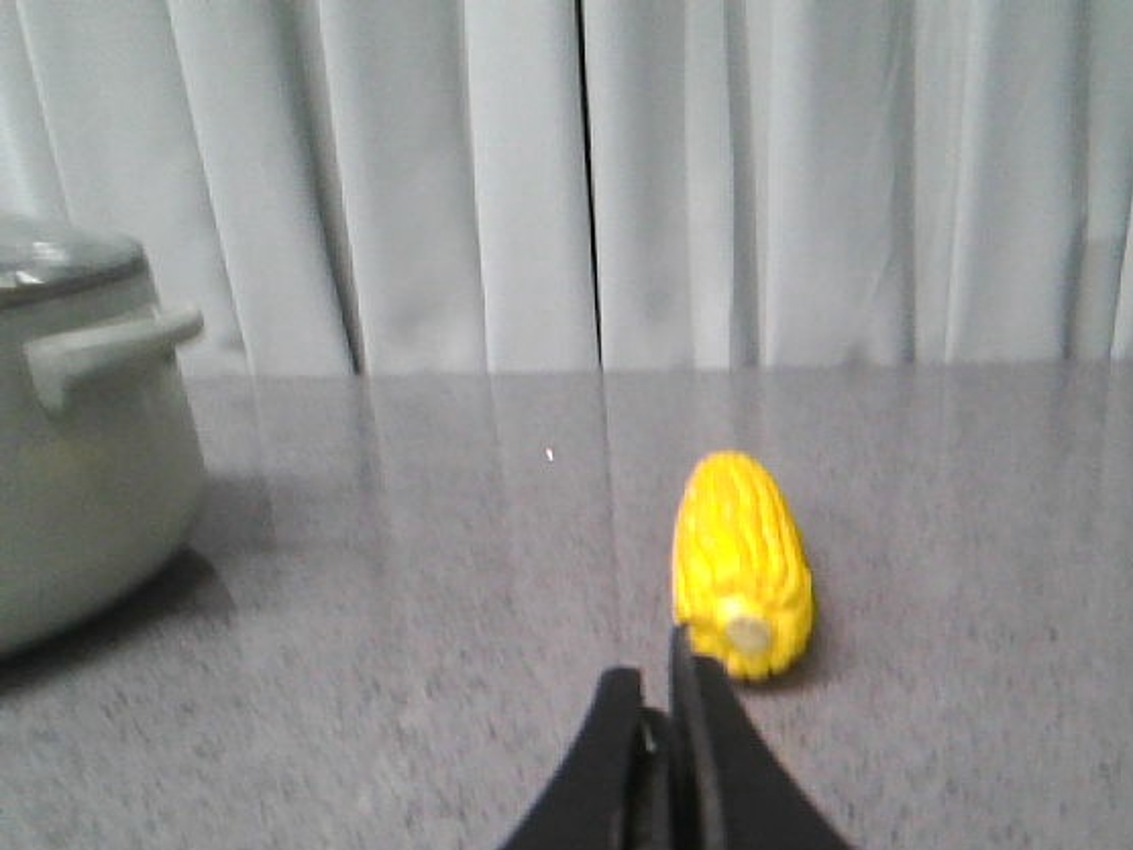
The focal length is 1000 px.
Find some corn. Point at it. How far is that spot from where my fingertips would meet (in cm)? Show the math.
Where the fingertips would meet: at (671, 740), depth ≈ 11.7 cm
Corn: at (740, 575), depth ≈ 34.6 cm
Forward = object depth - fingertip depth = 34.6 - 11.7 = 22.9 cm
Right of the fingertips ≈ 3.0 cm
Down from the fingertips ≈ 0.6 cm
Distance = √(forward² + right² + down²) = √(22.9² + 3.0² + 0.6²) = 23.1 cm
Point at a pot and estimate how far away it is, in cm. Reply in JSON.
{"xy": [102, 463], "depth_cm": 39.2}
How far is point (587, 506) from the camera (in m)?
0.529
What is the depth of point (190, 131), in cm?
74.8
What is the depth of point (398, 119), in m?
0.736
